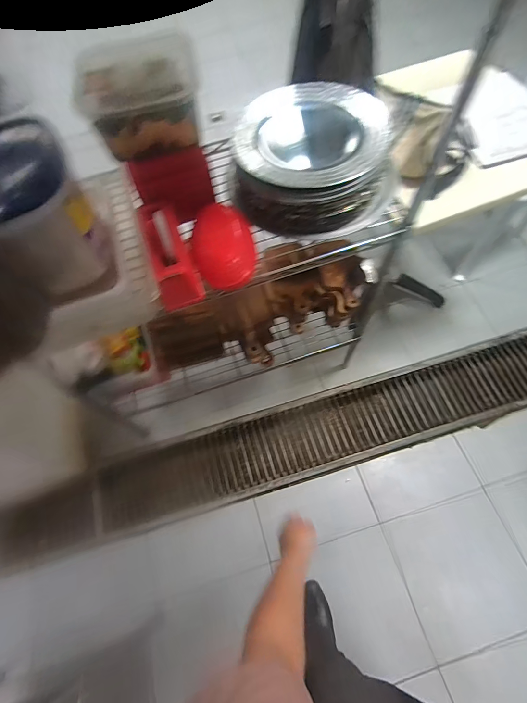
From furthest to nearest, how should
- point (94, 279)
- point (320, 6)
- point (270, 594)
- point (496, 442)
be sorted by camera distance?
point (496, 442), point (320, 6), point (94, 279), point (270, 594)

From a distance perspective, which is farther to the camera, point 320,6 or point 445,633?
point 445,633

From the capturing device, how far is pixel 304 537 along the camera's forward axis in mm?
598

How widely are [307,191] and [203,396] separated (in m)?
0.95

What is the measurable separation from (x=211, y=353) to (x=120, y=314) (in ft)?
1.83

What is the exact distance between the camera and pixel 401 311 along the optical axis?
1.59 m

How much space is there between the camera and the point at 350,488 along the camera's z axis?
1.29 m

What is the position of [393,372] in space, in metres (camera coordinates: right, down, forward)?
(0.576, 0.093, 1.510)

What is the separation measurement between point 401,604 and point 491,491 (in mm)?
534

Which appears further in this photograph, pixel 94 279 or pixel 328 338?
pixel 328 338

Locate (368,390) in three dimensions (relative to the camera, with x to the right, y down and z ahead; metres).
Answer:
(0.449, 0.166, 1.465)

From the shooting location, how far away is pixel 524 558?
3.956 feet

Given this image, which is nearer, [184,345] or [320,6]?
[320,6]

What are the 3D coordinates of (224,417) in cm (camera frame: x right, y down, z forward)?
(-16.2, 27.7, 142.7)

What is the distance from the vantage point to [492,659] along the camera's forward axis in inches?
46.63

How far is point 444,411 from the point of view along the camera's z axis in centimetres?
141.1

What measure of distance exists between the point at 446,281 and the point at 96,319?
5.380 ft

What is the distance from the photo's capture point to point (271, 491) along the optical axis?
130.9 centimetres

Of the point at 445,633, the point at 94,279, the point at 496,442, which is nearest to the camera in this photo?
the point at 94,279

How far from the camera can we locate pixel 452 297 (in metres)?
1.60

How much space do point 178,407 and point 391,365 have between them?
947 mm

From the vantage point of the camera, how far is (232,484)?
1.35 metres

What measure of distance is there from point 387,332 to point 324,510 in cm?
82.3
